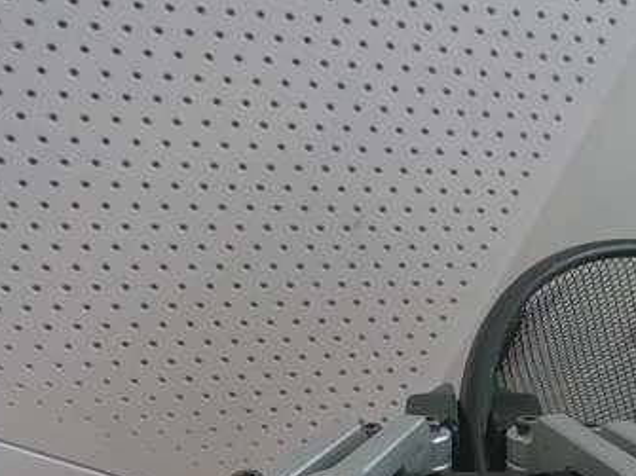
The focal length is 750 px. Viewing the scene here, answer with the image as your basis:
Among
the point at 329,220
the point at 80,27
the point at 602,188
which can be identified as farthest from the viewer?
the point at 602,188

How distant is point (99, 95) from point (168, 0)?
7.7 centimetres

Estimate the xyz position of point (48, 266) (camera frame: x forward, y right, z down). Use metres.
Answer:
(0.549, -0.183, 0.020)

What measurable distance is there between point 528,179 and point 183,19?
27.1 cm

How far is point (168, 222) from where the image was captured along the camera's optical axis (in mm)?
545

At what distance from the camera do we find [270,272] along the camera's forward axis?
0.56 metres

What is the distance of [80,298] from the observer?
1.830ft

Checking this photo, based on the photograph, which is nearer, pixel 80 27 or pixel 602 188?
pixel 80 27

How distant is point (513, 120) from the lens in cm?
54.2

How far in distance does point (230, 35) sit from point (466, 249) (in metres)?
0.23

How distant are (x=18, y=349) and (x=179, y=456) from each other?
142 mm

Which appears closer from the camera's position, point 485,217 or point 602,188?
point 485,217

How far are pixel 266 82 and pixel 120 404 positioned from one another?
264 millimetres

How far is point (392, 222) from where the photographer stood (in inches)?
21.94

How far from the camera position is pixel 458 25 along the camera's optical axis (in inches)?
20.39

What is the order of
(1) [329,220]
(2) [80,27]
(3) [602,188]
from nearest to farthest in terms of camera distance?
1. (2) [80,27]
2. (1) [329,220]
3. (3) [602,188]

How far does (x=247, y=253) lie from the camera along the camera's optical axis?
0.56 m

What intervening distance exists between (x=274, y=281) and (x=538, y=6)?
277 mm

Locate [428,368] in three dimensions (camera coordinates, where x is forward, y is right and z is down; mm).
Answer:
(593, 88, 105)

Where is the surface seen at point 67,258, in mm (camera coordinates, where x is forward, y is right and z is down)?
(548, -171, 15)

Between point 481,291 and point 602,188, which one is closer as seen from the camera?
point 481,291

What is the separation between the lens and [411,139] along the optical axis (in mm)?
540

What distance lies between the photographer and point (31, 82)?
512mm
